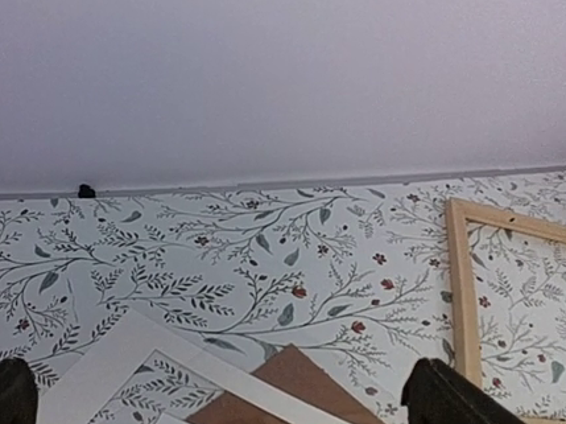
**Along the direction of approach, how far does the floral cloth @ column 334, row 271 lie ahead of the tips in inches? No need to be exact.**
13 inches

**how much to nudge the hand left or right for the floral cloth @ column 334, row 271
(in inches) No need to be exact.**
right by 5 inches

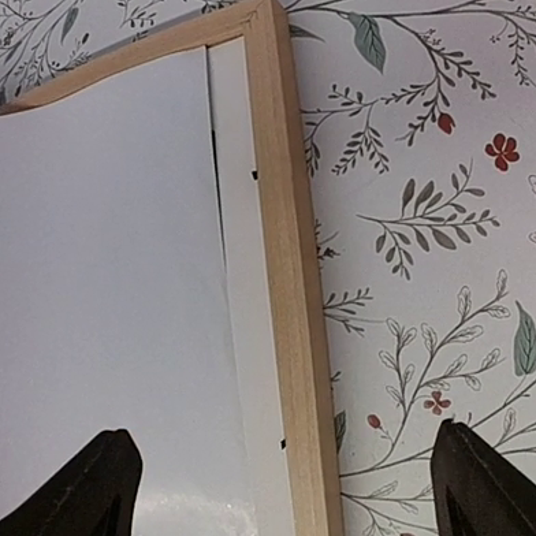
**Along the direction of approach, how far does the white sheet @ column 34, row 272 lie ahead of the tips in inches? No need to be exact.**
7 inches

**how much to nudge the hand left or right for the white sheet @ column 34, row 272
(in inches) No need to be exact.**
left by 6 inches

